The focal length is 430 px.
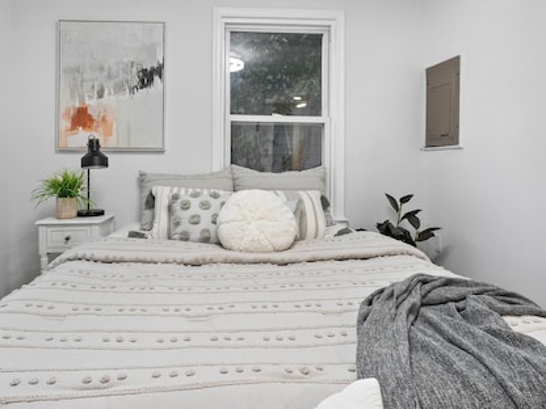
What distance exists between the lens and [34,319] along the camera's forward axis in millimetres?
1085

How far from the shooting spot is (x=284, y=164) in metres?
3.34

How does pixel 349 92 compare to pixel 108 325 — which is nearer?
pixel 108 325

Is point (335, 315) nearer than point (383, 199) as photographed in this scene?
Yes

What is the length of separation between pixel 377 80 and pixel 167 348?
287 cm

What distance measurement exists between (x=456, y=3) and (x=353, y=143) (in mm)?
1161

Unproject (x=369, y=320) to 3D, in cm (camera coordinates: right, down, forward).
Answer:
(24, 29, 112)

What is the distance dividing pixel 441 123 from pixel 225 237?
1969 millimetres

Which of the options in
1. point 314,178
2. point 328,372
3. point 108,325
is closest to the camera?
point 328,372

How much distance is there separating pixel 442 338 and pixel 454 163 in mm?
2278

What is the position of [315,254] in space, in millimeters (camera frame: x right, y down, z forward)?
(179, 217, 1901)

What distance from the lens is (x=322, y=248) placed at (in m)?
2.00

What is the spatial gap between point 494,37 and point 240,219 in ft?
6.27

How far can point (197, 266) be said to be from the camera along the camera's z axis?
1.79 metres

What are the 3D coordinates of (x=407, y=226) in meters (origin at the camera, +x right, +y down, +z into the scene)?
(1.04, 0.16, 3.48)

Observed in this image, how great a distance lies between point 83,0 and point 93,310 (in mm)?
2603

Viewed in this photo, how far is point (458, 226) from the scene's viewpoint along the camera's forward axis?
3088mm

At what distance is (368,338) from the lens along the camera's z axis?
3.32 ft

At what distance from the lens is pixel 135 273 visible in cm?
159

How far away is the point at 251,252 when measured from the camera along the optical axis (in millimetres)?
2011

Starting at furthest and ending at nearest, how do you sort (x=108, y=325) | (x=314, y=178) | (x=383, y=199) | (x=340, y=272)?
(x=383, y=199) > (x=314, y=178) > (x=340, y=272) > (x=108, y=325)

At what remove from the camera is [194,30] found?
3.04 metres
